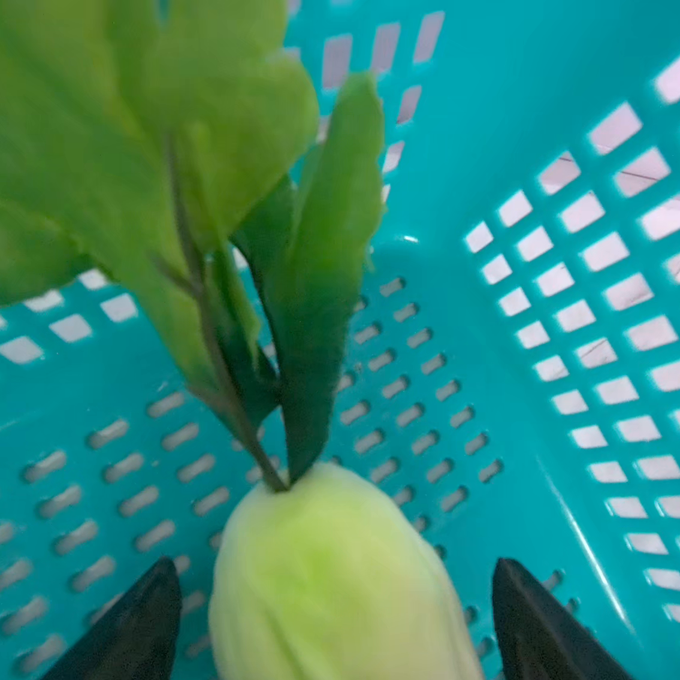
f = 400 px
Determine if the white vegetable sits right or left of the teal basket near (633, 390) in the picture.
Left.
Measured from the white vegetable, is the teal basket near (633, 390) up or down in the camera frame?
Up.
